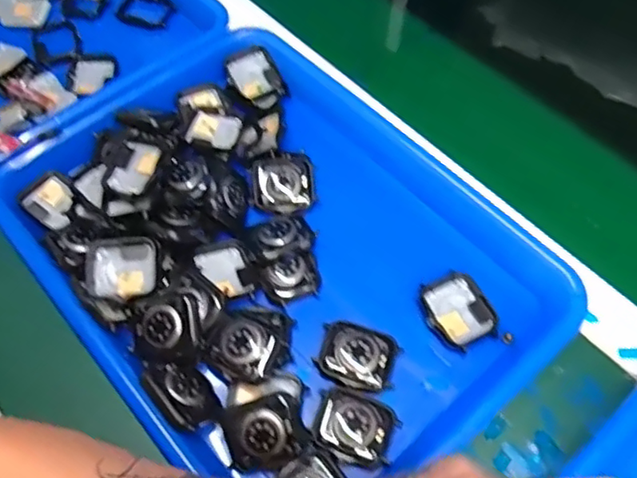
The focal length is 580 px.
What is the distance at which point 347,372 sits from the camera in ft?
1.104

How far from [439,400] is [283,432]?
0.313 ft

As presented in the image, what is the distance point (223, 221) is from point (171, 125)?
0.293 ft

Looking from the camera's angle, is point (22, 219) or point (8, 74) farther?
point (8, 74)

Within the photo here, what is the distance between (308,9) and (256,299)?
59.5 cm

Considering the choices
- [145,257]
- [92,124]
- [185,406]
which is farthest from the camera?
[92,124]

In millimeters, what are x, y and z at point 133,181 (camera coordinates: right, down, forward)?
(-125, -39, 384)

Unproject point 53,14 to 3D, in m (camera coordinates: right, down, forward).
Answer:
(-0.229, -0.194, 0.491)

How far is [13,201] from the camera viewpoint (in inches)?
14.99

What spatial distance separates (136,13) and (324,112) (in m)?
0.198

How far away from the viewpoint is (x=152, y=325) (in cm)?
33.2

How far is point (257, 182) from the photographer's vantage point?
400mm

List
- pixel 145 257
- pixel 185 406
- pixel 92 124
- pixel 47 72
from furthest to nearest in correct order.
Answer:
pixel 47 72 → pixel 92 124 → pixel 145 257 → pixel 185 406

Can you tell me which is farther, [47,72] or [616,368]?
[47,72]

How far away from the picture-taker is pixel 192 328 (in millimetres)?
330

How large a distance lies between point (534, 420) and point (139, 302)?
0.799 feet

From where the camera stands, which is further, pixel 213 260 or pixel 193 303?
pixel 213 260

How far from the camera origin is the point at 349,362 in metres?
0.339

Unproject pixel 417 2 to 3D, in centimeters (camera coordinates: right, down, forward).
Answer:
(17.5, -41.9, 104.1)

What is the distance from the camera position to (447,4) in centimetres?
102.1

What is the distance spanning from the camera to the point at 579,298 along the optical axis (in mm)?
347

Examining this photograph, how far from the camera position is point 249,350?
0.330 meters

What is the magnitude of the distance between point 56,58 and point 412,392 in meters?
0.383
